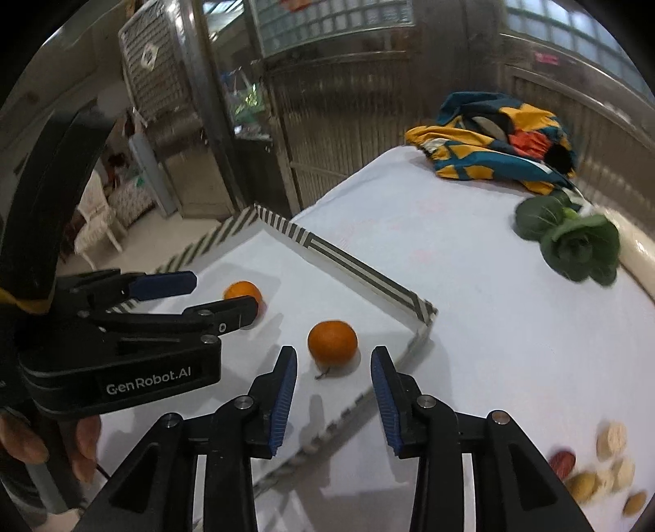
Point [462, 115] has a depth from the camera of 35 cm.
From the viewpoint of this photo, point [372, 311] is 19 cm away.
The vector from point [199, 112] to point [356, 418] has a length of 188 cm.
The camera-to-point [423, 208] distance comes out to 28 cm.
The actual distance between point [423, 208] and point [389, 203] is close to 4 cm.
